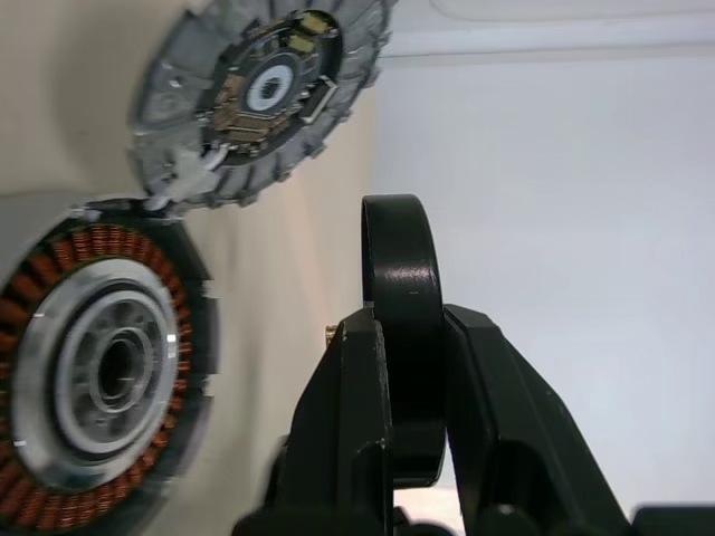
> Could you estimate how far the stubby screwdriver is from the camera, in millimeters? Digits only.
no stubby screwdriver in view
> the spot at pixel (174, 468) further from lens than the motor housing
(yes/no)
yes
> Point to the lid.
(263, 94)
